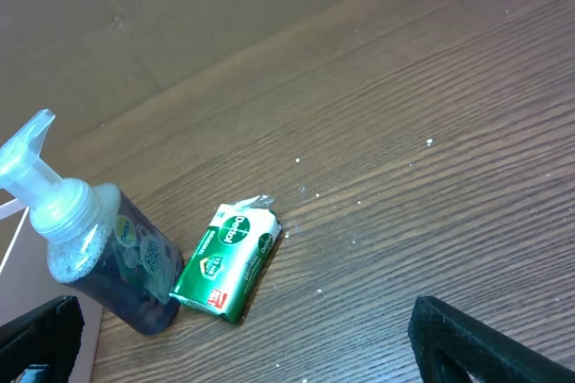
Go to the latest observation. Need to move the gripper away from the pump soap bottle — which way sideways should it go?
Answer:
right
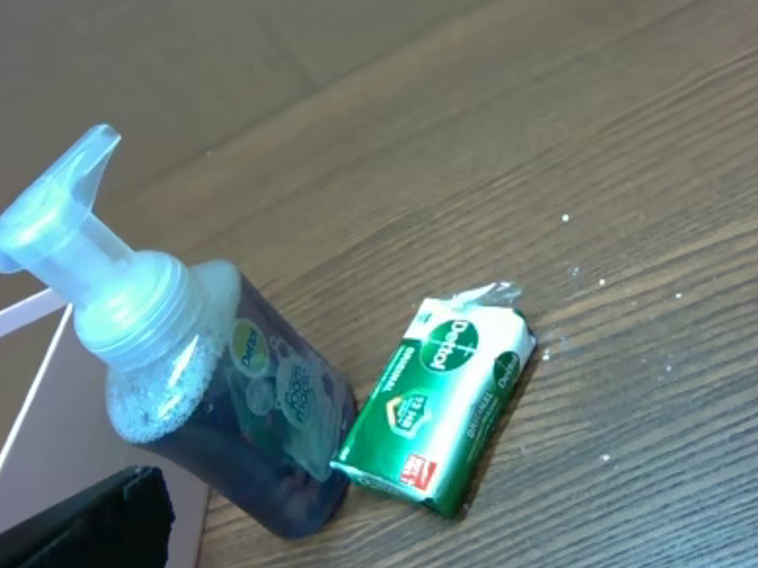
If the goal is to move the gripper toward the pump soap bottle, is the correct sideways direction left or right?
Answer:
left
